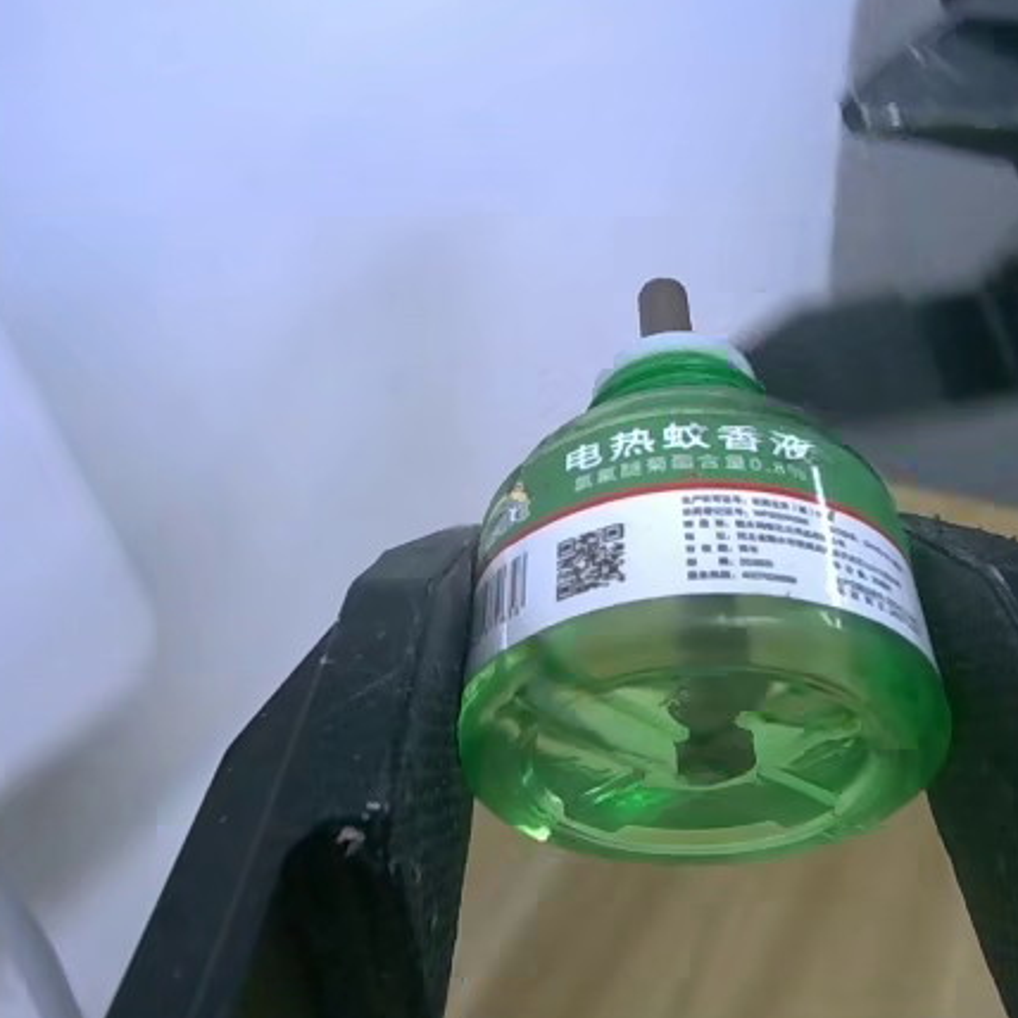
Query: How wide is the green bottle @ <705, 683>, for grasping purposes?
Result: 4.6 centimetres
